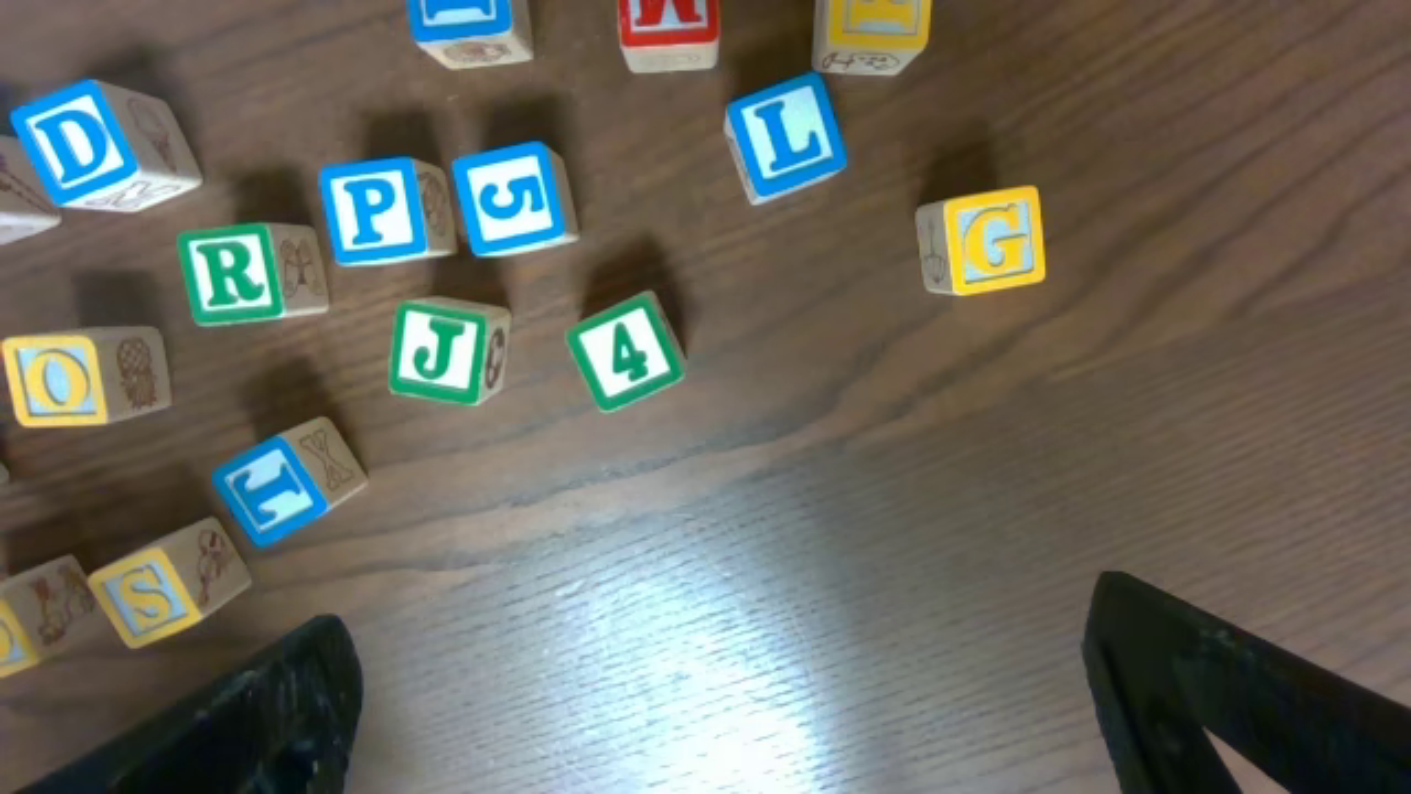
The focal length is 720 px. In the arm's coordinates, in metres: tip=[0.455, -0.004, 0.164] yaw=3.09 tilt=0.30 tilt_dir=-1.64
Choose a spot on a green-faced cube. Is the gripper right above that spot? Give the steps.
Green-faced cube: at (252, 265)
Where the gripper would land: (698, 428)
Gap right in the image ~ -0.141 m
Gap up in the image ~ 0.057 m
Image right, in the arm's axes = (cos(yaw), sin(yaw)) = (cos(3.09), sin(3.09)) = (-0.999, 0.052)
Image up, in the arm's axes = (-sin(yaw), cos(yaw)) = (-0.052, -0.999)
Move = gap right * image right + gap up * image up = -0.141 * (-0.999, 0.052) + 0.057 * (-0.052, -0.999) = (0.138, -0.064) m
Target = tip + move = (0.455, -0.004) + (0.138, -0.064) = (0.593, -0.068) m
Distance to move = sqrt(0.138**2 + (-0.064)**2) = 0.152 m
Lined up (within 0.02 m)? 0.152 >= 0.02, so no
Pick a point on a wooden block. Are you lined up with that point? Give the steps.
Wooden block: at (91, 378)
Where the gripper would land: (698, 428)
Gap right in the image ~ -0.198 m
Gap up in the image ~ 0.021 m
Image right, in the arm's axes = (cos(yaw), sin(yaw)) = (cos(3.09), sin(3.09)) = (-0.999, 0.052)
Image up, in the arm's axes = (-sin(yaw), cos(yaw)) = (-0.052, -0.999)
Move = gap right * image right + gap up * image up = -0.198 * (-0.999, 0.052) + 0.021 * (-0.052, -0.999) = (0.197, -0.031) m
Target = tip + move = (0.455, -0.004) + (0.197, -0.031) = (0.652, -0.035) m
Distance to move = sqrt(0.197**2 + (-0.031)**2) = 0.199 m
Lined up (within 0.02 m)? 0.199 >= 0.02, so no
